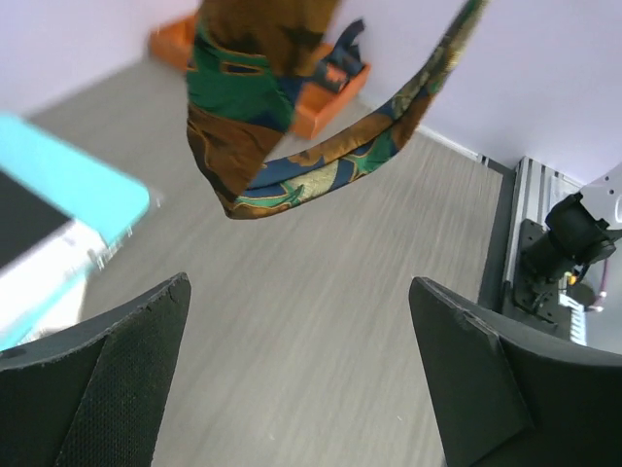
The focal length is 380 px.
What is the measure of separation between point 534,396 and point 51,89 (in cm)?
71.1

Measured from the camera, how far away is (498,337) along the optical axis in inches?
3.40

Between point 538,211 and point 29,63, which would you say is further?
point 538,211

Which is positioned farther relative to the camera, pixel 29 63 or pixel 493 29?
pixel 493 29

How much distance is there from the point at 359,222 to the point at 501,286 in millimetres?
236

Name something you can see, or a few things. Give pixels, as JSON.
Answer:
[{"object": "hanging tie", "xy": [262, 146]}]

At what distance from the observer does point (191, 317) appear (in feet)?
1.409

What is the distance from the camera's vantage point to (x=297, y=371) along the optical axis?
1.384 feet

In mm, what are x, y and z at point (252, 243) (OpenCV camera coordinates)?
(-80, 11, 510)

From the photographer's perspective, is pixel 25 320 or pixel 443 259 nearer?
pixel 25 320

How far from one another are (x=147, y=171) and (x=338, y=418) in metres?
0.411

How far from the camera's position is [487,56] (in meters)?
0.724

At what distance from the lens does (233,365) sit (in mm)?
409

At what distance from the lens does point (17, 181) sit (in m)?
0.450

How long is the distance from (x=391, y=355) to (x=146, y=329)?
399 mm

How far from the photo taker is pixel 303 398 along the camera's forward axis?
40.6 cm

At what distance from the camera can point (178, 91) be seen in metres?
0.667

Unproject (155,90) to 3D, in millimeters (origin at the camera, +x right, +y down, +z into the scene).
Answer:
(-271, -249, 653)
